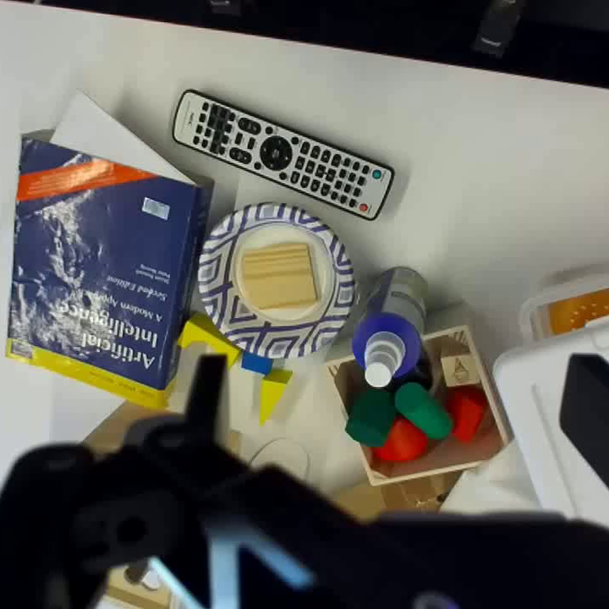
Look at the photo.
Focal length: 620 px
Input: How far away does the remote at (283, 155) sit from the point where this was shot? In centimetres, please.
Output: 56 centimetres
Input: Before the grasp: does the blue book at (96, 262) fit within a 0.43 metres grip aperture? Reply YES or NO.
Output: YES
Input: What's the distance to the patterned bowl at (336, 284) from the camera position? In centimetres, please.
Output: 57 centimetres
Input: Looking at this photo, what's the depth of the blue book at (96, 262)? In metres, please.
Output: 0.60 metres
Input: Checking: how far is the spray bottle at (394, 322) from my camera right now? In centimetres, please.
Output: 46 centimetres
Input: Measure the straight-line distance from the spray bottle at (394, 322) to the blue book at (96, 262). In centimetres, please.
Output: 31 centimetres
